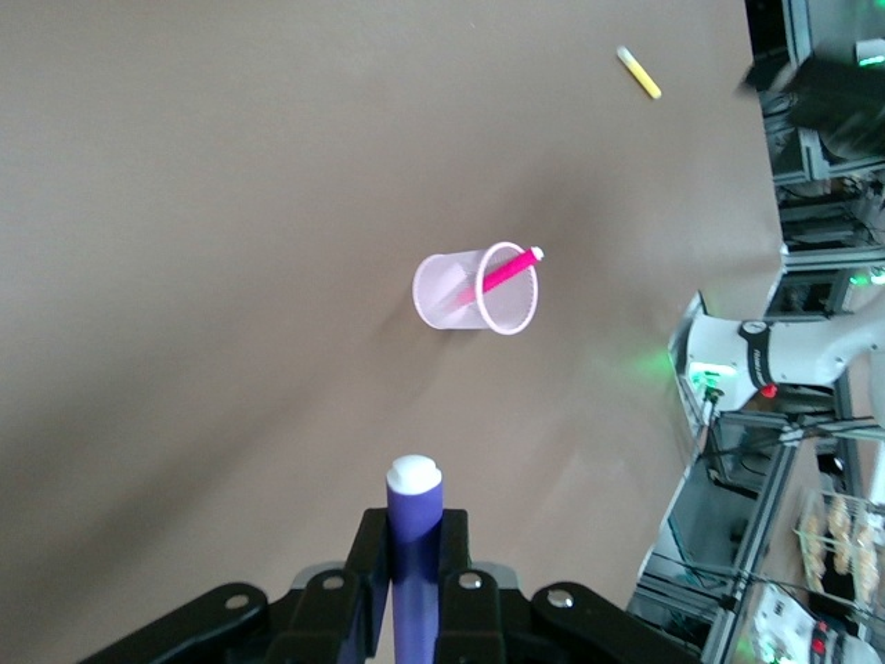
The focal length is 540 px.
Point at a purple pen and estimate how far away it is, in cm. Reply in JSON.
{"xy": [412, 533], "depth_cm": 14.6}
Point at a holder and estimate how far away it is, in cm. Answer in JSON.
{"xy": [451, 293], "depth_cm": 53.9}
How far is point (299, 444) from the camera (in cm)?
48.2
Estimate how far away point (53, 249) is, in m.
0.354
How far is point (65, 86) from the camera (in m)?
0.358
